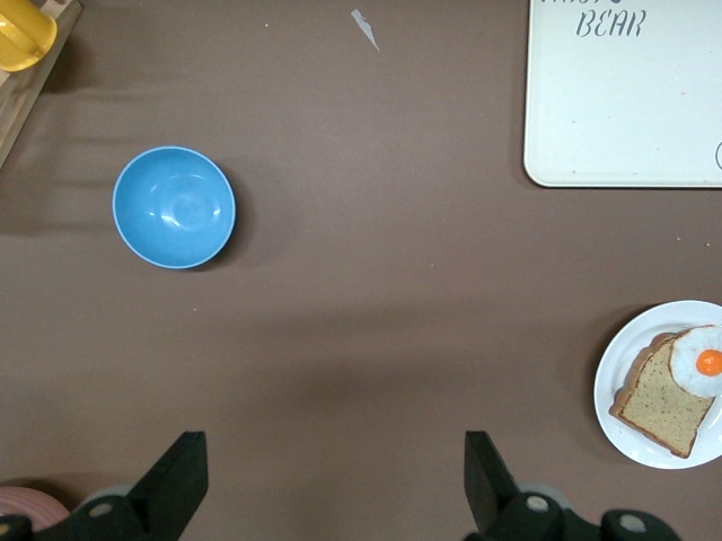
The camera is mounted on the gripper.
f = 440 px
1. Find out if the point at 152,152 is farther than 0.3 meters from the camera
Yep
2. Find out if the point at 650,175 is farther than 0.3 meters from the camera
Yep
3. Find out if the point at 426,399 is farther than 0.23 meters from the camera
Yep
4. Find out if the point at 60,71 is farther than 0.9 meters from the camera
Nope
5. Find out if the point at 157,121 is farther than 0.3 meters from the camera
Yep
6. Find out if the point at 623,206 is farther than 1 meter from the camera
Nope
